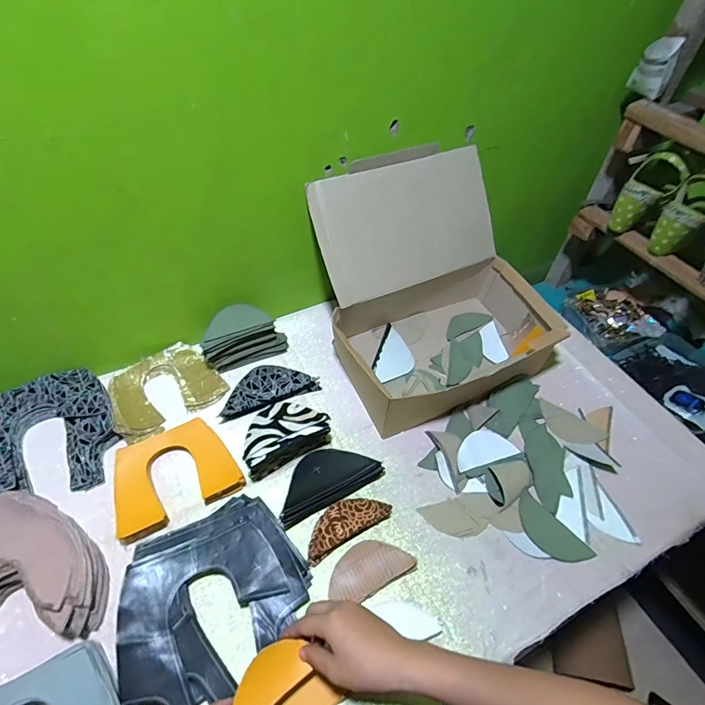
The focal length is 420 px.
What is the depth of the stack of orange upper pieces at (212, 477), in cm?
57.3
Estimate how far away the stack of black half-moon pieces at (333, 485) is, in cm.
57.5
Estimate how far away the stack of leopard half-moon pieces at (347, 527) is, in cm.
54.6
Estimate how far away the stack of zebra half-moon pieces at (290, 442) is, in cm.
58.8
